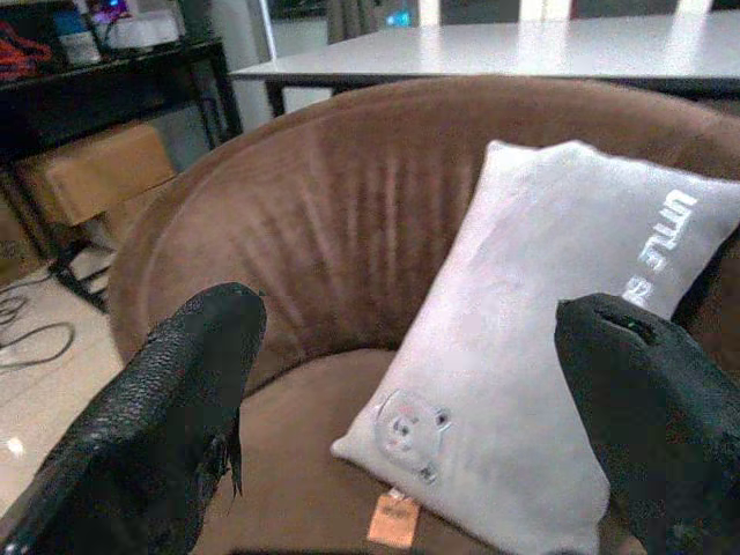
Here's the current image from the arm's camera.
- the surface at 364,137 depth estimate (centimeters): 64.6
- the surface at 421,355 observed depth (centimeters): 47.1
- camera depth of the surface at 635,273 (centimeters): 41.7
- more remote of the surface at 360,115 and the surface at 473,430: surface at 360,115
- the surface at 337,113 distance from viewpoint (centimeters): 66.4
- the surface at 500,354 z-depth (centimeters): 42.9
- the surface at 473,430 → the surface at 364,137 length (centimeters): 41.1
